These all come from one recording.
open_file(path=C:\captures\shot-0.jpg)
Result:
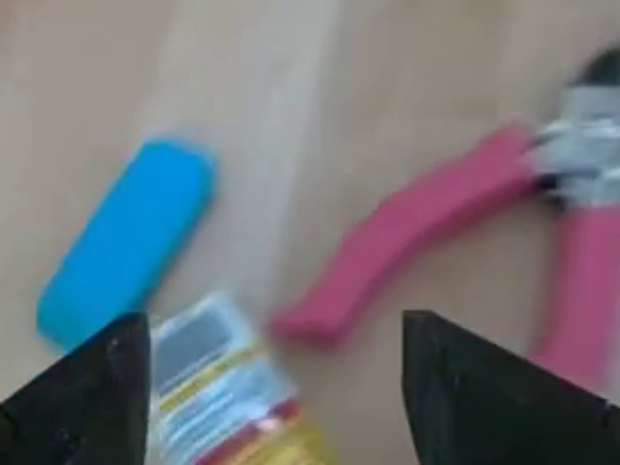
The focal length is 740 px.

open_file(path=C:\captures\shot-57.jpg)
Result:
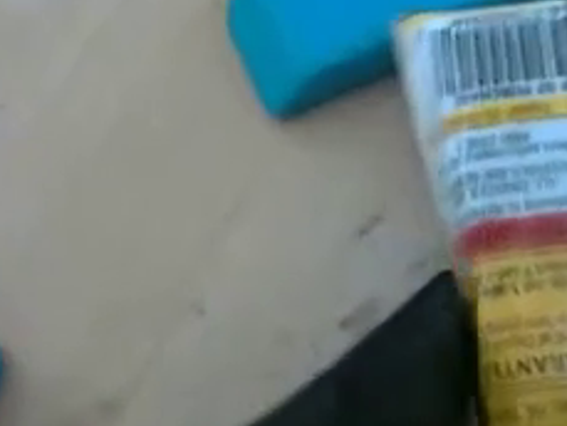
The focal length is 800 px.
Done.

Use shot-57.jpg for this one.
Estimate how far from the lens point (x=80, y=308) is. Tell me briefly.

The depth of point (x=80, y=308) is 11.3 cm.

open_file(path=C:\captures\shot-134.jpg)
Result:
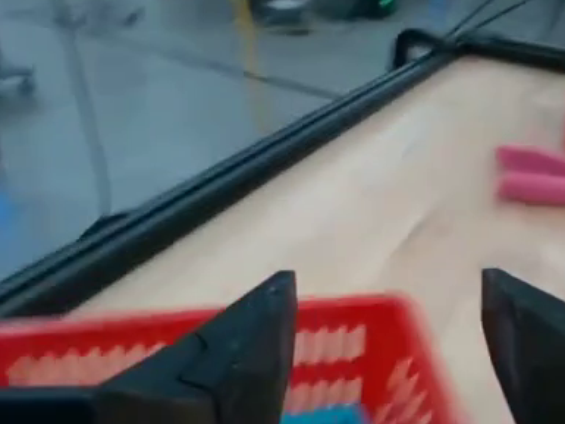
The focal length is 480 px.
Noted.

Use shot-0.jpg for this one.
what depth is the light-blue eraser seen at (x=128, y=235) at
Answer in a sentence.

The camera sees the light-blue eraser seen at (x=128, y=235) at a depth of 17.1 cm.

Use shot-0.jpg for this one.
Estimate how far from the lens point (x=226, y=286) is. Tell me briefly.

The photo places point (x=226, y=286) at a depth of 17.9 cm.

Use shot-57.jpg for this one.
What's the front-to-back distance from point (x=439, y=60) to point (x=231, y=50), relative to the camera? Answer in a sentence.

Compared with point (x=439, y=60), point (x=231, y=50) is farther from the lens by 3.0 cm.

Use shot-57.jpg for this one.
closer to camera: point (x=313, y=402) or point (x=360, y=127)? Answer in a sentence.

Between point (x=360, y=127) and point (x=313, y=402), the nearer to the camera turns out to be point (x=313, y=402).

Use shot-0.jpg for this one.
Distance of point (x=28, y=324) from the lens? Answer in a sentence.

The distance between the camera and point (x=28, y=324) comes out to 17.3 cm.

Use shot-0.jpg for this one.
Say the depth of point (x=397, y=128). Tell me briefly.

Measured from the camera, point (x=397, y=128) is 19.6 cm away.

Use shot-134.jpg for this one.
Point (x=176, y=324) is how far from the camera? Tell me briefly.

By my estimate, point (x=176, y=324) is 16.3 cm from the camera.

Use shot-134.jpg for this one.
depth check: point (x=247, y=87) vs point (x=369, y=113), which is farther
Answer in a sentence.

From the camera's viewpoint, the farther of point (x=247, y=87) and point (x=369, y=113) is point (x=247, y=87).

